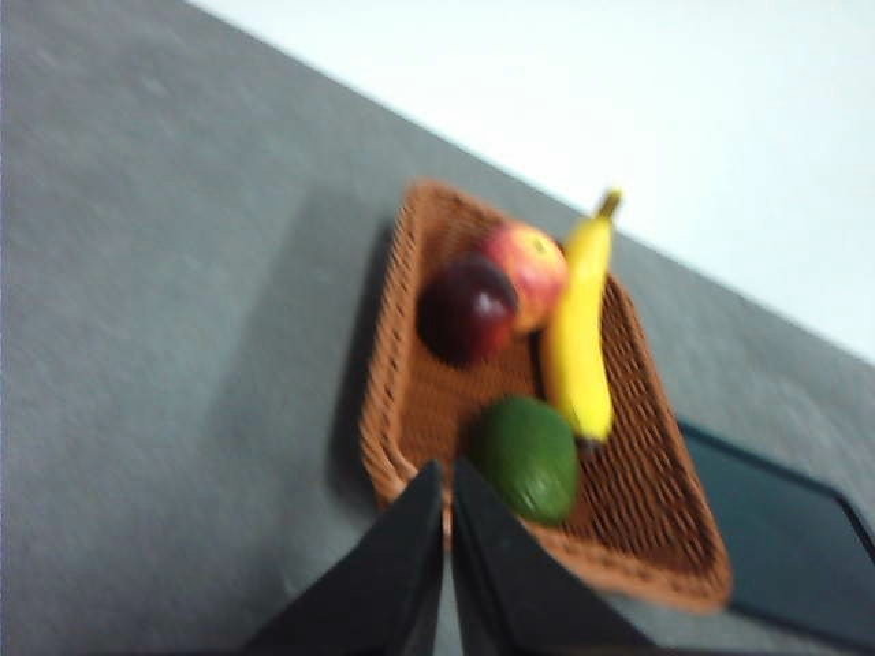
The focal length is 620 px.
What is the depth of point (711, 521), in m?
0.32
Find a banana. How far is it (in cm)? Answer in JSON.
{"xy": [580, 340], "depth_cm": 41.6}
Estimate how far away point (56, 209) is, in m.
0.33
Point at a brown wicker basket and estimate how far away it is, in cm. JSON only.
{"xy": [655, 547], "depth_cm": 32.7}
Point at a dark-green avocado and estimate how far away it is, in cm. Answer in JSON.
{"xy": [527, 457], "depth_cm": 29.2}
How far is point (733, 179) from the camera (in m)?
0.74
